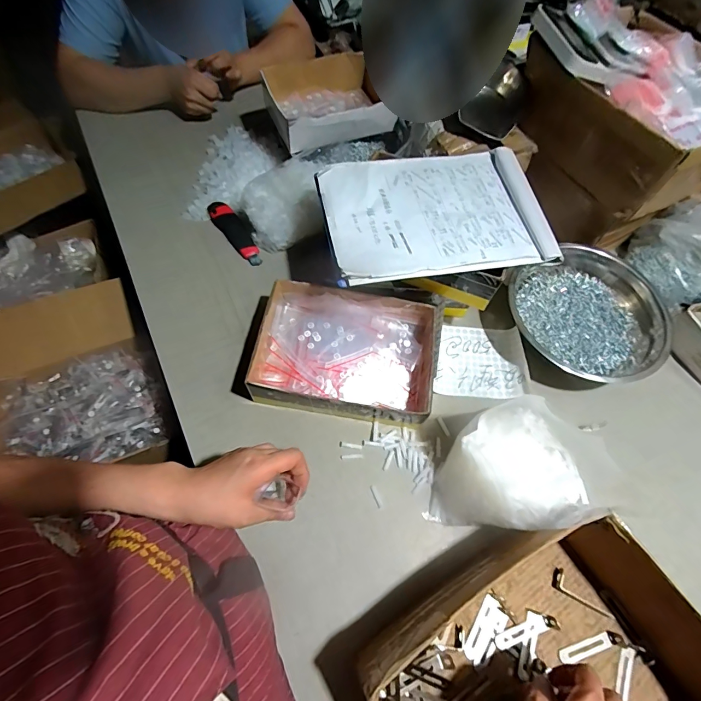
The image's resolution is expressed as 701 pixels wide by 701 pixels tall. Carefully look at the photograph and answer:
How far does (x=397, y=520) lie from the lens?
50.7 centimetres

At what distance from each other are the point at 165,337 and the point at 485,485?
0.554m

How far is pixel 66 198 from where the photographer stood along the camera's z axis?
37.94 inches

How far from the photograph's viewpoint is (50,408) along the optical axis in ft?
2.380

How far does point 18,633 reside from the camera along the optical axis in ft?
0.605

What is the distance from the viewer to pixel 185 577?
26.8 cm

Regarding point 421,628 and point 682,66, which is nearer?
point 421,628

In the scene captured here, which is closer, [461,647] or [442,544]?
[461,647]

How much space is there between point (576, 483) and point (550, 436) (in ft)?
0.200

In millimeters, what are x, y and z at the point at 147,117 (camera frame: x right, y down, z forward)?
(-442, -506, 829)

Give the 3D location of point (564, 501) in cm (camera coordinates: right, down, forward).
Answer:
(25.7, 18.1, 45.9)

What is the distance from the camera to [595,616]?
46.7cm

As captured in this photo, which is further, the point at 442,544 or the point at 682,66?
the point at 682,66

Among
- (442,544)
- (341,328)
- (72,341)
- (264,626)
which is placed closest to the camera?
(264,626)

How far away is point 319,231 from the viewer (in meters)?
0.700

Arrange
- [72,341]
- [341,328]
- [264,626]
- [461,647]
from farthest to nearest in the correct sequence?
[72,341], [341,328], [461,647], [264,626]

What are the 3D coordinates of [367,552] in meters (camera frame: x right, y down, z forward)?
(0.022, 0.259, 0.490)

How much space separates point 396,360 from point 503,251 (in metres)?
0.210

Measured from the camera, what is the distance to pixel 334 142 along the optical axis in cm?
72.0

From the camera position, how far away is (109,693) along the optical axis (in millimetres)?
184

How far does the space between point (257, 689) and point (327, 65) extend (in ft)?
3.135

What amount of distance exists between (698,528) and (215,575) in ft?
2.059

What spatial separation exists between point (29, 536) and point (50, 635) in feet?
0.204
